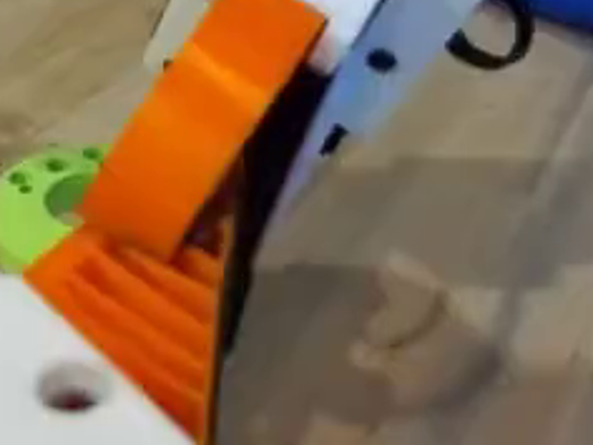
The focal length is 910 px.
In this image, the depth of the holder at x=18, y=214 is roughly 15.2 inches.
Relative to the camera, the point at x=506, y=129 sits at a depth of 20.4 inches.
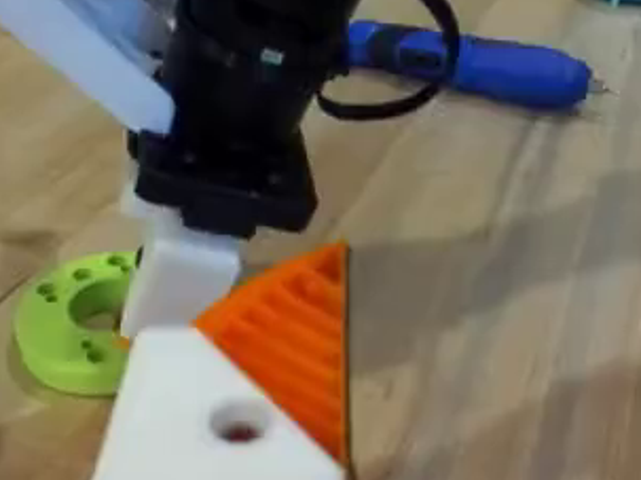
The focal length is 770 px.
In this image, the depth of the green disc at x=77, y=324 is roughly 14.7 inches.
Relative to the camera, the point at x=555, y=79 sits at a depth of 22.8 inches.
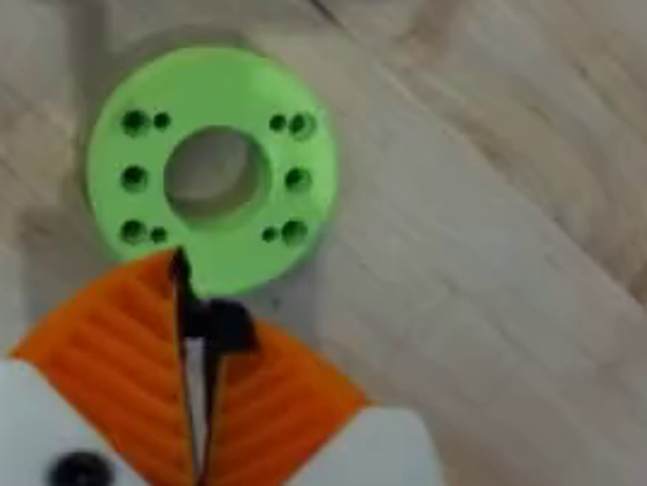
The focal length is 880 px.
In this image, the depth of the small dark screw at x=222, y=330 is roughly 7.2 inches.
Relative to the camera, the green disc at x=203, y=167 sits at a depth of 12.3 inches.
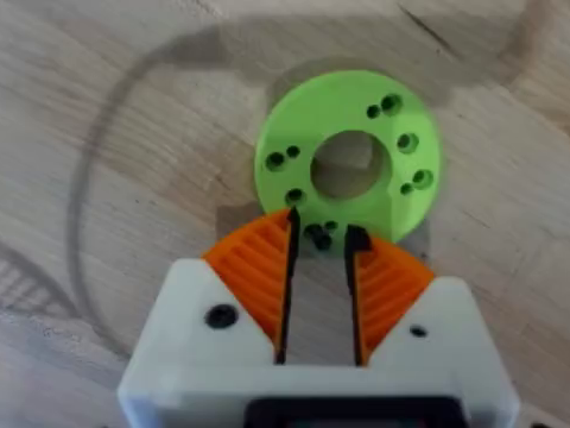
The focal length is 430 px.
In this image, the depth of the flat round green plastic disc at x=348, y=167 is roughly 8.1 inches.
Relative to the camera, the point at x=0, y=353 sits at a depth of 9.5 inches.
